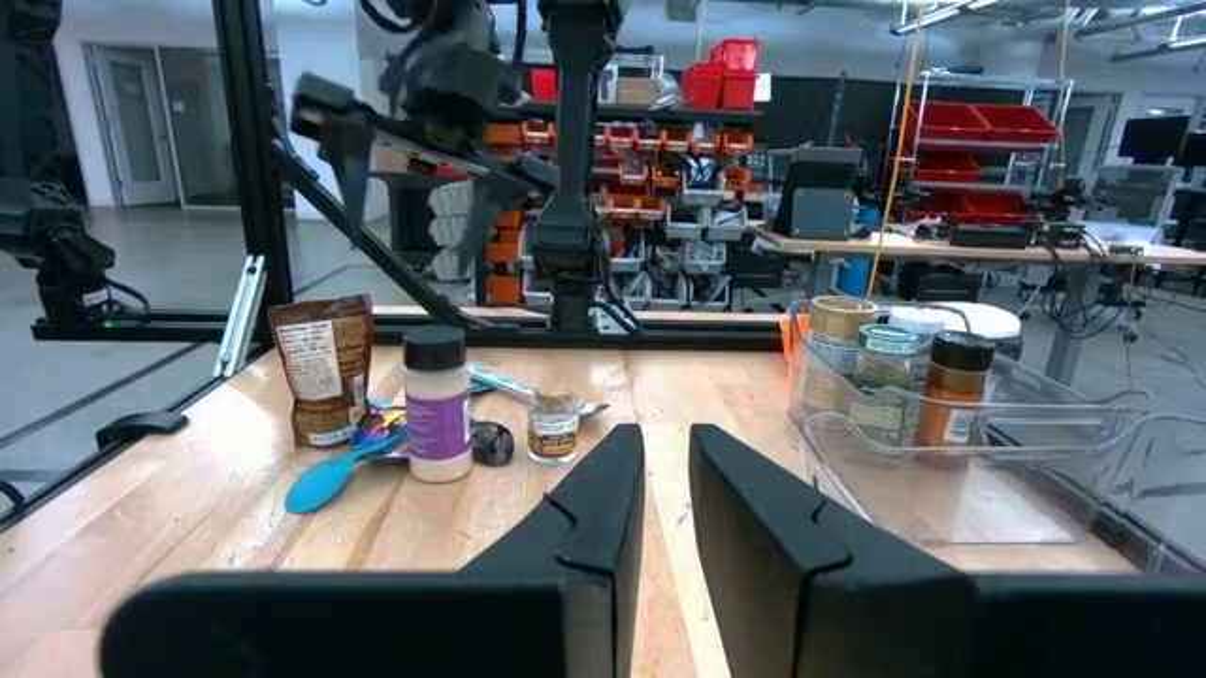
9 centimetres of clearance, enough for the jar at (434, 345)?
Yes

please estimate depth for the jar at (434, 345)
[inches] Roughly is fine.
Approx. 17 inches

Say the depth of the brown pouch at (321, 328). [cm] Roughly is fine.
Approx. 47 centimetres

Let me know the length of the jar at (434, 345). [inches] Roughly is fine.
Approx. 4 inches

